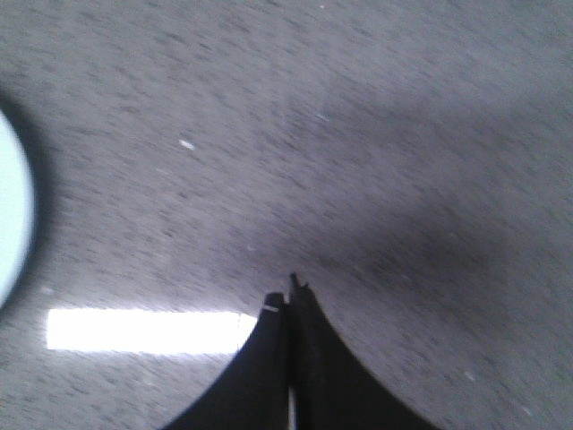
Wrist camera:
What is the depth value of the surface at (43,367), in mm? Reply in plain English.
The surface at (43,367) has a depth from the camera of 255mm.
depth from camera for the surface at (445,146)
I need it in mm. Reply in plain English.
In this image, the depth of the surface at (445,146) is roughly 268mm.
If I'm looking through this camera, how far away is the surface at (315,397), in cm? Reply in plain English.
The surface at (315,397) sits 6.9cm from the camera.
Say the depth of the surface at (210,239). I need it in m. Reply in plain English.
The surface at (210,239) sits 0.262m from the camera.
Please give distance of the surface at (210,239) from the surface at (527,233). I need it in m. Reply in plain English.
A string stretched from the surface at (210,239) to the surface at (527,233) would measure 0.188m.
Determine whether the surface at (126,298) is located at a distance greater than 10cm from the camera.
yes
